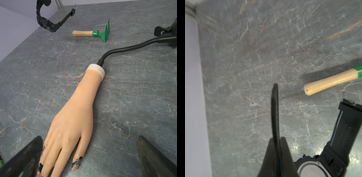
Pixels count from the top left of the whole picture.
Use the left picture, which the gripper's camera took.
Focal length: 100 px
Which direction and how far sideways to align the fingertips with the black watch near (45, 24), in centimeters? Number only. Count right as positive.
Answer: -12.9
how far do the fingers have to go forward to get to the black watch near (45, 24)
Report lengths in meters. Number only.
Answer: 0.275
